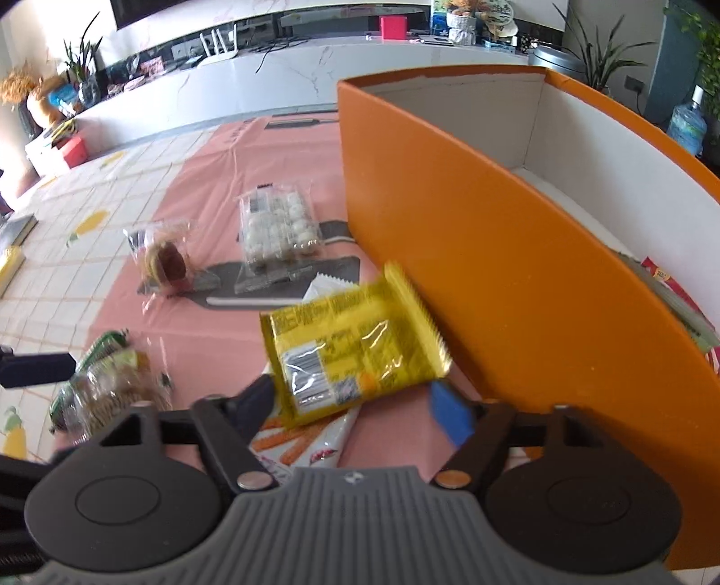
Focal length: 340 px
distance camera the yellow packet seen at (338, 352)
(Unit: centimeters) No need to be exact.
16 cm.

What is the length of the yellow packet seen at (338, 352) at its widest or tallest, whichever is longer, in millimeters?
84 mm.

